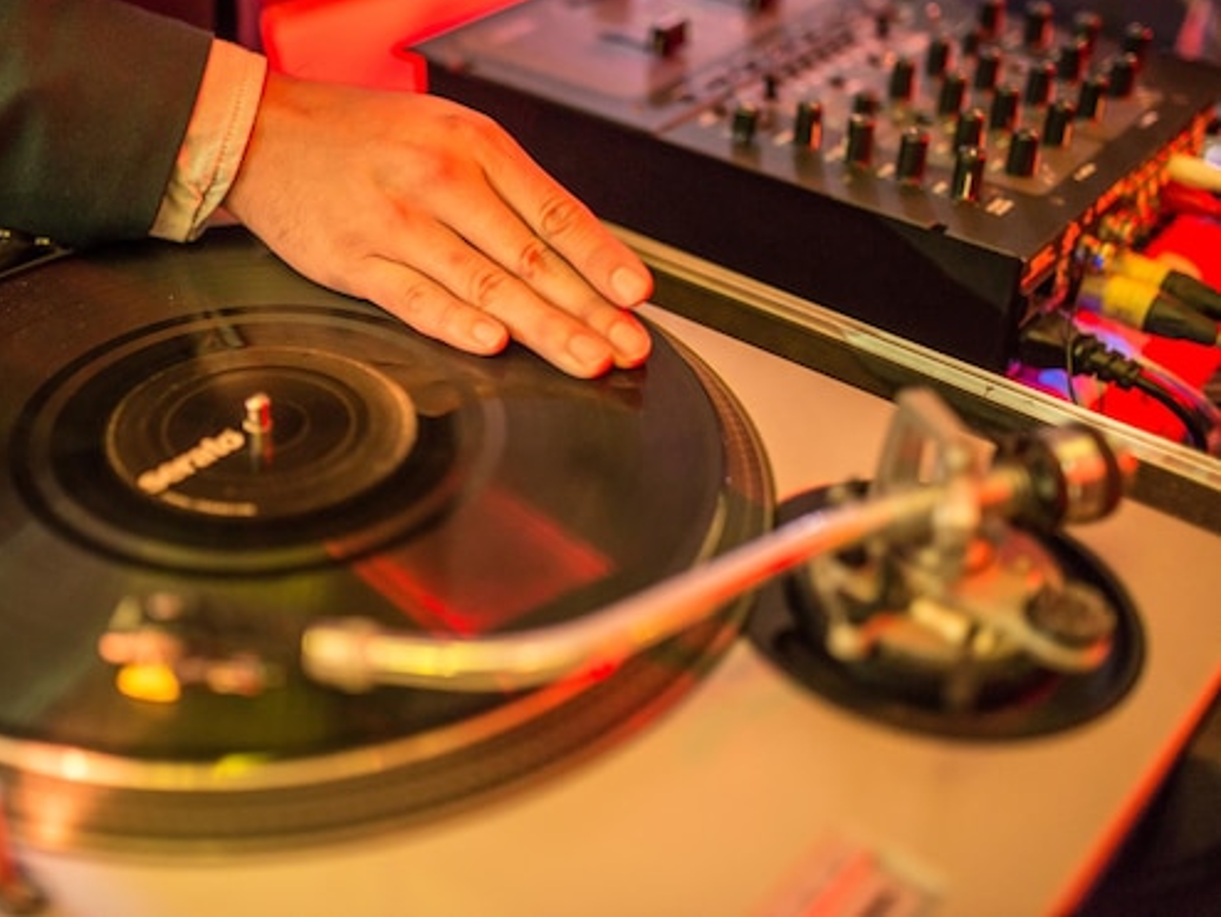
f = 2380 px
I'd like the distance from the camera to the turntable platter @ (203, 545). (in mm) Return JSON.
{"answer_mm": 719}
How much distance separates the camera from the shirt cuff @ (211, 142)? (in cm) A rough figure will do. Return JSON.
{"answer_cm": 88}
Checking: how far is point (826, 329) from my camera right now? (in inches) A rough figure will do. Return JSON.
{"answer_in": 33}
